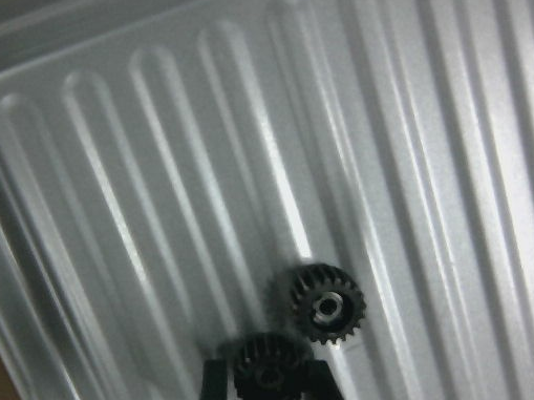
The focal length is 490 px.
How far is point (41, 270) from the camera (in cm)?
14.8
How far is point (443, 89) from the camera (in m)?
0.137
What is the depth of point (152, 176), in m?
0.142
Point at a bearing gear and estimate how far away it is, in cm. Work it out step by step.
Location: (327, 299)
Opposite edges: (317, 265), (337, 338)
Size in pixels = sqrt((337 - 317)^2 + (338 - 265)^2) = 76 px
Actual size ≈ 2.2 cm
Distance = focal length * actual size / size in pixels = 490 * 2.2 / 76 = 14.2 cm
